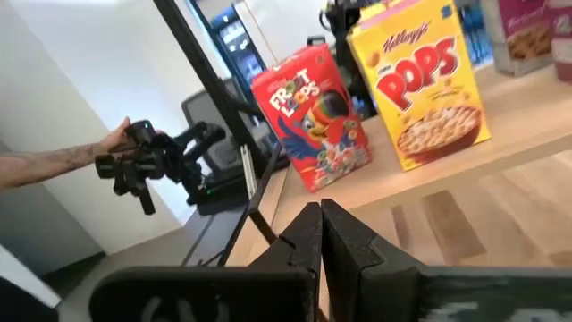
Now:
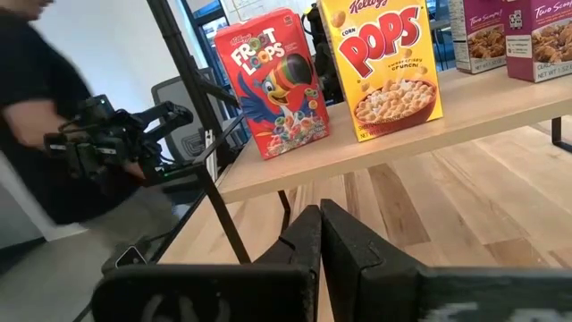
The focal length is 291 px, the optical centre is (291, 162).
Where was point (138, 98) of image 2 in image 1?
[169, 114]
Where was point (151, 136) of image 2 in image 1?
[190, 157]
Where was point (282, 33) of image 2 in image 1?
[316, 72]
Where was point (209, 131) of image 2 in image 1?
[244, 146]
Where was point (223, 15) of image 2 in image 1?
[239, 21]
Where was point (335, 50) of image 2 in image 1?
[372, 88]
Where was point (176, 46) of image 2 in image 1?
[204, 71]
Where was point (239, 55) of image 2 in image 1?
[276, 99]
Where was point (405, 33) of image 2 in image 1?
[442, 64]
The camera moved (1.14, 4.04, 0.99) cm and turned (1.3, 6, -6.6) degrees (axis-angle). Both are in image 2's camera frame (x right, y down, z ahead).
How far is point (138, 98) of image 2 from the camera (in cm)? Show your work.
Same point in image 1: (169, 114)
Lens distortion: small
Without the rotation = (169, 114) rotated by (-1.3, -6, 6.6) degrees = (138, 102)
Shift in y = 102 − 98 = 4 px, too small to triangulate
Estimated depth ≈ 286.8 cm
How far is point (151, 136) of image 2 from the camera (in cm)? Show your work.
Same point in image 1: (190, 157)
Lens distortion: small
Without the rotation = (190, 157) rotated by (-1.3, -6, 6.6) degrees = (156, 150)
Shift in y = 150 − 136 = 14 px
Pixels from centre = 150 − 162 = -12 px
Depth = (focal length × move down − pixels from centre × move ahead) / shift = (291 × 4.04 − (-12) × 0.99) / 14 = (1175.64 − (-11.88)) / 14 = 1187.52 / 14 = 84.8 cm
